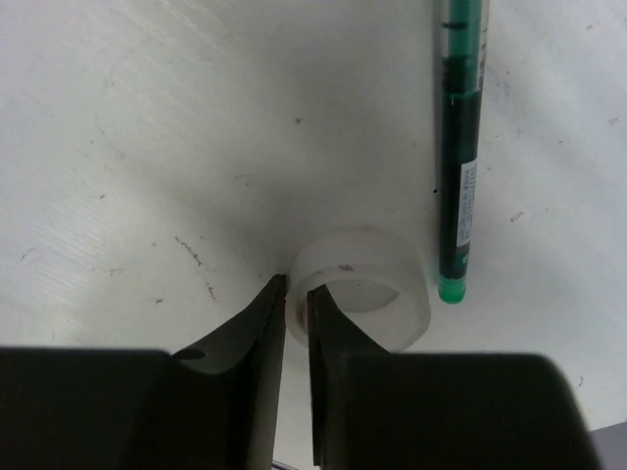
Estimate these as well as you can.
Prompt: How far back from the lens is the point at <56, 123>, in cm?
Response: Around 11.3 centimeters.

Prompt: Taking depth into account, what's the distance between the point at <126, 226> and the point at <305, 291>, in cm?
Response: They're about 6.9 centimeters apart.

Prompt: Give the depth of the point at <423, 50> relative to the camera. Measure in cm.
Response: Estimated at 9.3 centimeters.

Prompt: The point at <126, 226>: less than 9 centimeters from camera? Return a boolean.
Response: false

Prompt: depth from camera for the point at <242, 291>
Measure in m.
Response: It's 0.157 meters away.

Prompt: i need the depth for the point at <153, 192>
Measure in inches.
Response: About 5.0 inches from the camera.

